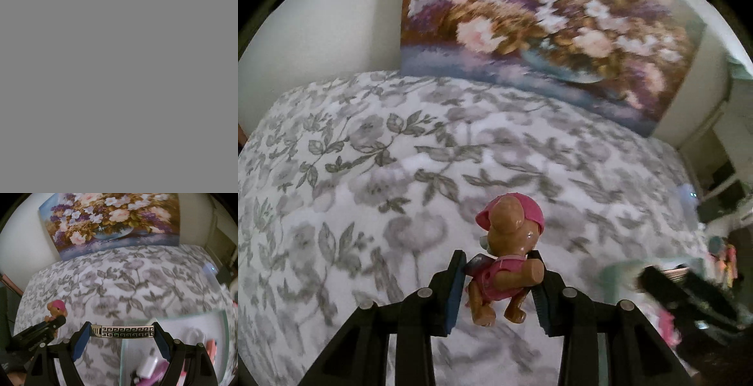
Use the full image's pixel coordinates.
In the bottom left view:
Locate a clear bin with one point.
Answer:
[223, 311]

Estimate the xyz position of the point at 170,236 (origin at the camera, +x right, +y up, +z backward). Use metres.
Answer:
(0.212, 0.257, -0.279)

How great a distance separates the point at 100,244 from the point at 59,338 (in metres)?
0.40

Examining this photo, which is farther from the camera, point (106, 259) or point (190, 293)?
point (106, 259)

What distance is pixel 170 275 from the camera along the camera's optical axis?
0.803 feet

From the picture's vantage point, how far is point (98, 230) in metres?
0.30

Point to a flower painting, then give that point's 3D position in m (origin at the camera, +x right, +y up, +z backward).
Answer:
(116, 219), at (-0.016, 0.298, -0.257)

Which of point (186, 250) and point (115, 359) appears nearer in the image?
point (115, 359)

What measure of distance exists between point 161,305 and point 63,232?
496mm

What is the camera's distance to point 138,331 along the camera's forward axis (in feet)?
0.34

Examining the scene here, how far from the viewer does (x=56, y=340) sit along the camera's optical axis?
0.716ft

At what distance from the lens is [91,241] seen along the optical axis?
33.6cm

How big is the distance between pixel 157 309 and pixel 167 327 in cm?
5.2

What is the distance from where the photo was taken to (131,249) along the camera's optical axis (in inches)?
13.22

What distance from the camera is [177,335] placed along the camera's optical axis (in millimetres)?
166

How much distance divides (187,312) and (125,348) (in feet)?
0.59

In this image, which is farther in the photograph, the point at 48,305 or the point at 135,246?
the point at 135,246

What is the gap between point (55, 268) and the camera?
0.41 meters

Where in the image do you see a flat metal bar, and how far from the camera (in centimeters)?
(126, 331), 10.4 centimeters

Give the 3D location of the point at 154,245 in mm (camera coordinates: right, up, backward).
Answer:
(145, 225, -329)
